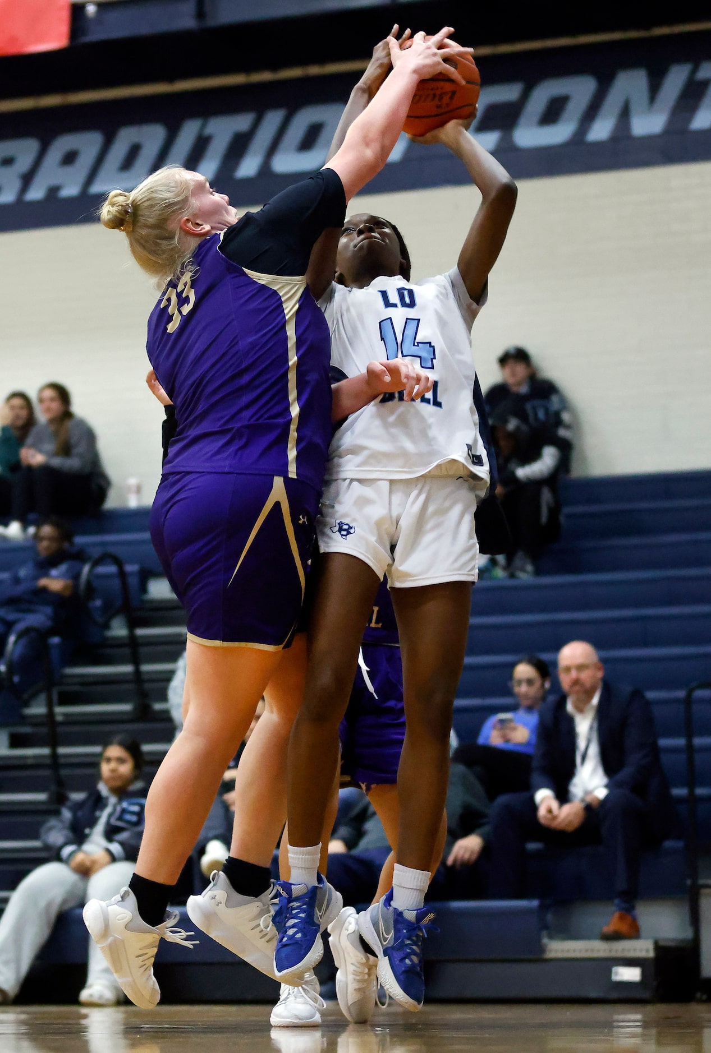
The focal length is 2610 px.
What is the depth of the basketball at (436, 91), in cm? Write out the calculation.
Endpoints: (471, 57), (407, 134)
Physical span ≈ 25.5 cm
Span in pixels = √((471 − 407)² + (134 − 57)²) = 100 px
Depth = focal length × physical span / span in pixels = 2610 × 25.5 / 100 = 665.5 cm
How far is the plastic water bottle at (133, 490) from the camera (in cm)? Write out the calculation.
Endpoints: (133, 476), (135, 507)
Physical span ≈ 24.8 cm
Span in pixels = √((135 − 133)² + (507 − 476)²) = 31 px
Depth = focal length × physical span / span in pixels = 2610 × 24.8 / 31 = 2088.0 cm
